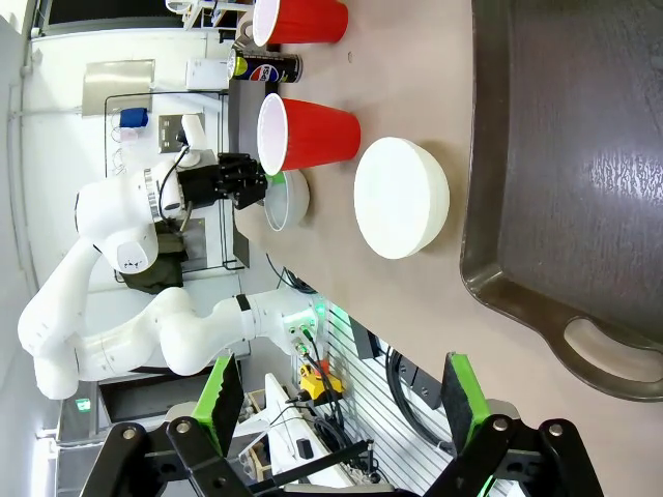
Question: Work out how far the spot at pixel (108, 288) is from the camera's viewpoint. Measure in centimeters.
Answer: The camera is separated from the spot at pixel (108, 288) by 360 centimeters.

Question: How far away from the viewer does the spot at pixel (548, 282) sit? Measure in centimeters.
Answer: The camera is separated from the spot at pixel (548, 282) by 25 centimeters.

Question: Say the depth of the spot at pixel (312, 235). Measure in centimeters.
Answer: In this image, the depth of the spot at pixel (312, 235) is roughly 60 centimeters.

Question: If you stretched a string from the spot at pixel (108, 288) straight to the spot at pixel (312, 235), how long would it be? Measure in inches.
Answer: Measured in 3D, the distance from the spot at pixel (108, 288) to the spot at pixel (312, 235) is 152 inches.

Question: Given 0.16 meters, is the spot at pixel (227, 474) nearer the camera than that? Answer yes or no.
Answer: Yes.

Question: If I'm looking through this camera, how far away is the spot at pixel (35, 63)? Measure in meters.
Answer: The z-distance from the camera to the spot at pixel (35, 63) is 2.55 meters.

